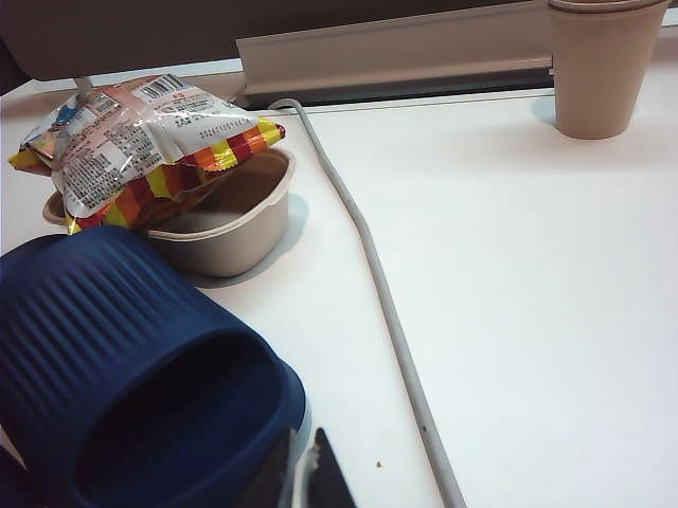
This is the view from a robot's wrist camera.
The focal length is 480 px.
Does the direction the gripper faces take it within 5 cm of the bag @ x=139, y=139? Format: JSON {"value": false}
Would you say the box @ x=249, y=217 is left or right of the gripper? Format: JSON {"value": "left"}
If we only count the gripper's forward direction, how far is the box @ x=249, y=217 from the fingertips? Answer in cm. Format: JSON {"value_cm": 19.5}
Question for the scene: gripper goes 10 cm ahead in its facing direction — is the bag @ x=139, y=139 still beyond it? Format: JSON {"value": true}
